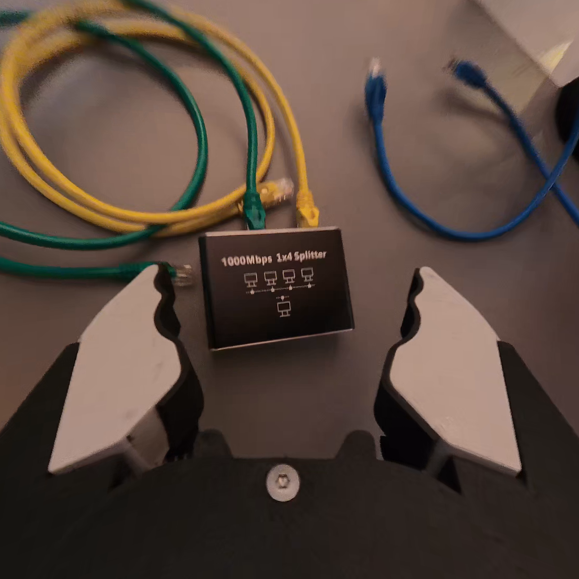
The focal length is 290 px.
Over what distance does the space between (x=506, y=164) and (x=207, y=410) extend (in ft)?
1.019

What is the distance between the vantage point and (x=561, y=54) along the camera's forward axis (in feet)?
0.856

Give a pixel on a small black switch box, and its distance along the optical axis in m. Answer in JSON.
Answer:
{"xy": [275, 286], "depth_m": 0.161}

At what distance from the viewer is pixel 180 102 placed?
0.189 meters

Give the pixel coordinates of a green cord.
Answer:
(254, 144)

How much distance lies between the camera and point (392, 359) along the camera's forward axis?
0.256 feet

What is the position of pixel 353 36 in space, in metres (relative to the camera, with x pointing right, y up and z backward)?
(0.052, 0.206, -0.228)

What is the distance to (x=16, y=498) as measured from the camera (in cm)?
5.3

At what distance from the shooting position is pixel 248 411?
177mm

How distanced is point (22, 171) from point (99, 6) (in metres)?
0.110

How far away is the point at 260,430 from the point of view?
177mm

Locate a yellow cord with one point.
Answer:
(298, 144)

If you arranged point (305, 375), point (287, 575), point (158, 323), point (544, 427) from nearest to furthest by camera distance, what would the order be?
point (287, 575)
point (544, 427)
point (158, 323)
point (305, 375)

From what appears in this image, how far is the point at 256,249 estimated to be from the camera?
0.527 ft

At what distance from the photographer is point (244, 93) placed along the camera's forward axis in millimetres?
182

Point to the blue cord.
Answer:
[432,223]

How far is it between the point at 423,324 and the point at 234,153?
16.7 centimetres

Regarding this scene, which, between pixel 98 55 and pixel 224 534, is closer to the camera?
pixel 224 534

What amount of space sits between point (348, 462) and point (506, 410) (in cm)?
4.0

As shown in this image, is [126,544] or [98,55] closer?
[126,544]

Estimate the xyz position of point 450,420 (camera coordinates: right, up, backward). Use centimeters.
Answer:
(3.5, -2.8, -6.4)
